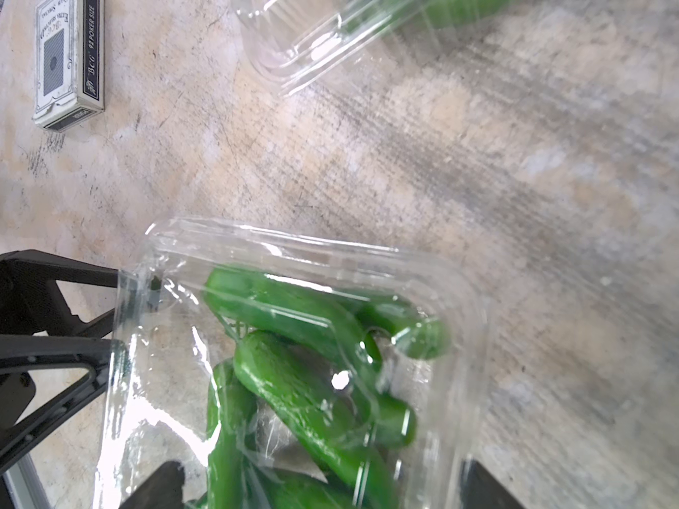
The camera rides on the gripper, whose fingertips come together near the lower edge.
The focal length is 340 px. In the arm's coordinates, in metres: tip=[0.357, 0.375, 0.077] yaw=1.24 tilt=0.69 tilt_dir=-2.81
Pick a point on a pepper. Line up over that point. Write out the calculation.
Pepper: pixel (311, 409)
Going straight down, the gripper lands at: (351, 457)
Offset right in the image ≈ -0.013 m
Offset up in the image ≈ 0.014 m
Image right, in the arm's axes = (cos(yaw), sin(yaw)) = (cos(1.24), sin(1.24)) = (0.325, 0.946)
Image up, in the arm's axes = (-sin(yaw), cos(yaw)) = (-0.946, 0.325)
Move = offset right × image right + offset up × image up = -0.013 × (0.325, 0.946) + 0.014 × (-0.946, 0.325) = (-0.017, -0.008) m
Goal = tip + move = (0.357, 0.375) + (-0.017, -0.008) = (0.340, 0.367) m
Length of the move = √((-0.017)² + (-0.008)²) = 0.019 m
Lined up before the move (within 0.02 m)? 0.019 < 0.02, so yes
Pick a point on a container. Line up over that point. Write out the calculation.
Container: pixel (389, 45)
Going straight down, the gripper lands at: (351, 457)
Offset right in the image ≈ 0.005 m
Offset up in the image ≈ 0.157 m
Image right, in the arm's axes = (cos(yaw), sin(yaw)) = (cos(1.24), sin(1.24)) = (0.325, 0.946)
Image up, in the arm's axes = (-sin(yaw), cos(yaw)) = (-0.946, 0.325)
Move = offset right × image right + offset up × image up = 0.005 × (0.325, 0.946) + 0.157 × (-0.946, 0.325) = (-0.147, 0.056) m
Goal = tip + move = (0.357, 0.375) + (-0.147, 0.056) = (0.210, 0.431) m
Length of the move = √((-0.147)² + 0.056²) = 0.157 m
Lined up before the move (within 0.02 m)? 0.157 ≥ 0.02, so no
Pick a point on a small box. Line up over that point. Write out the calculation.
Small box: pixel (77, 98)
Going straight down, the gripper lands at: (351, 457)
Offset right in the image ≈ -0.206 m
Offset up in the image ≈ 0.182 m
Image right, in the arm's axes = (cos(yaw), sin(yaw)) = (cos(1.24), sin(1.24)) = (0.325, 0.946)
Image up, in the arm's axes = (-sin(yaw), cos(yaw)) = (-0.946, 0.325)
Move = offset right × image right + offset up × image up = -0.206 × (0.325, 0.946) + 0.182 × (-0.946, 0.325) = (-0.239, -0.136) m
Goal = tip + move = (0.357, 0.375) + (-0.239, -0.136) = (0.118, 0.239) m
Length of the move = √((-0.239)² + (-0.136)²) = 0.275 m
Lined up before the move (within 0.02 m)? 0.275 ≥ 0.02, so no
